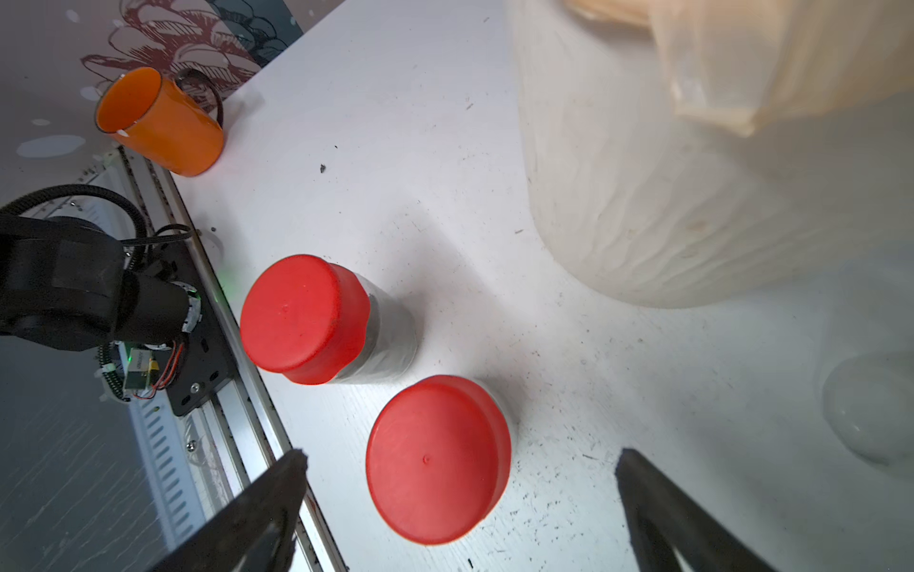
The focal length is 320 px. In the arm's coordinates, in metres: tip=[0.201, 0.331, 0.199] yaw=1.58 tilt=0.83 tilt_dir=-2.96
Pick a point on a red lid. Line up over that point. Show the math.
Red lid: pixel (439, 442)
Where the gripper would land: (482, 446)
Gap right in the image ≈ -0.020 m
Gap up in the image ≈ 0.001 m
Image right, in the arm's axes = (cos(yaw), sin(yaw)) = (cos(1.58), sin(1.58)) = (-0.009, 1.000)
Image up, in the arm's axes = (-sin(yaw), cos(yaw)) = (-1.000, -0.009)
Move = gap right × image right + gap up × image up = -0.020 × (-0.009, 1.000) + 0.001 × (-1.000, -0.009) = (-0.001, -0.020) m
New position = tip + move = (0.201, 0.331) + (-0.001, -0.020) = (0.200, 0.311) m
Length of the move = √((-0.001)² + (-0.020)²) = 0.02002 m
Already lined up (within 0.02 m)? 0.02002 ≥ 0.02, so no
